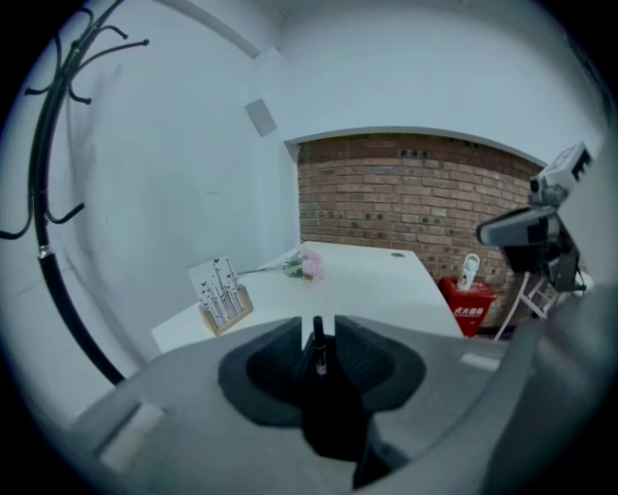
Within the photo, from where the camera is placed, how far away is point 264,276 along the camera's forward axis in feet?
1.45

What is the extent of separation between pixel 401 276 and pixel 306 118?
0.98m

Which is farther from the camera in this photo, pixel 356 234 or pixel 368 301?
pixel 356 234

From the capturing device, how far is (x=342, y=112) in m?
0.65

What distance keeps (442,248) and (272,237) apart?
3.643 feet

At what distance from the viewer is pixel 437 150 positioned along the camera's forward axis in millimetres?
619

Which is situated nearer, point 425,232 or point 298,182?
point 425,232

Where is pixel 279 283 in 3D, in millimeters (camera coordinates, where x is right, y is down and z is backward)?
(-106, 117, -407)

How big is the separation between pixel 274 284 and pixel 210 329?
20.6 cm

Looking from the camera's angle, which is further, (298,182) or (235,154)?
(298,182)

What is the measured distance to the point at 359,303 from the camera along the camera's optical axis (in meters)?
0.32

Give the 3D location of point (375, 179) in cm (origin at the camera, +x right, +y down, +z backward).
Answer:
(36.3, -39.8, -81.5)

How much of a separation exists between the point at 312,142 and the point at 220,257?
3.228 ft

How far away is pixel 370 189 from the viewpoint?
0.84 meters

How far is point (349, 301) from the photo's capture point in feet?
1.08

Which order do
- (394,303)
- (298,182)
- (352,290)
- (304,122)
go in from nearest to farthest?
1. (394,303)
2. (352,290)
3. (304,122)
4. (298,182)

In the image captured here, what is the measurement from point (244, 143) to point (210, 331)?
93.0cm

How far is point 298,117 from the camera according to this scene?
28.85 inches

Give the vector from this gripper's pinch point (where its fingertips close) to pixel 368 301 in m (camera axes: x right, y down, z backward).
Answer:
(0.118, 0.086, -0.216)

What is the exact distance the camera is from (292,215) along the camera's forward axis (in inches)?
39.01

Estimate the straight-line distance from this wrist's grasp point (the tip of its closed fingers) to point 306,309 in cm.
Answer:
21.8

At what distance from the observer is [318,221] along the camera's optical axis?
1.02m

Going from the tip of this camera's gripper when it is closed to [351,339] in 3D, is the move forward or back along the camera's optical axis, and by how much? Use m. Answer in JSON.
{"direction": "back", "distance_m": 0.034}

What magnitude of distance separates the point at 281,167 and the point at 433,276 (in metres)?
1.22

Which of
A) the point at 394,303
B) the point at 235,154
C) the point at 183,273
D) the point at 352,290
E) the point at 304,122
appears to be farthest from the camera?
the point at 304,122

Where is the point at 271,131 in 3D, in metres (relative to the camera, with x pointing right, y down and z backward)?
(-0.281, -0.717, -0.763)

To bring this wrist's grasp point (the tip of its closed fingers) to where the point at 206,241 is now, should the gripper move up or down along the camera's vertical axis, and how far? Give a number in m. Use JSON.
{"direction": "up", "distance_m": 0.066}
